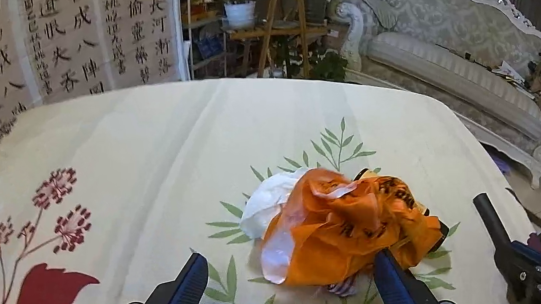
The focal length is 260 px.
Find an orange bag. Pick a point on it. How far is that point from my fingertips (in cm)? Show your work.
Where the fingertips would meet: at (289, 257), depth ~ 13.1 cm
Orange bag: at (334, 223), depth ~ 10.8 cm
Forward = object depth - fingertip depth = 10.8 - 13.1 = -2.3 cm
Right of the fingertips ~ 1.9 cm
Down from the fingertips ~ -2.1 cm
Straight-line distance = sqrt(forward**2 + right**2 + down**2) = sqrt((-2.3)**2 + 1.9**2 + (-2.1)**2) = 3.6 cm
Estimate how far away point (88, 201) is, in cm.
15.8
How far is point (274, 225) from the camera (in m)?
0.122
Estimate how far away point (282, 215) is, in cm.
12.0
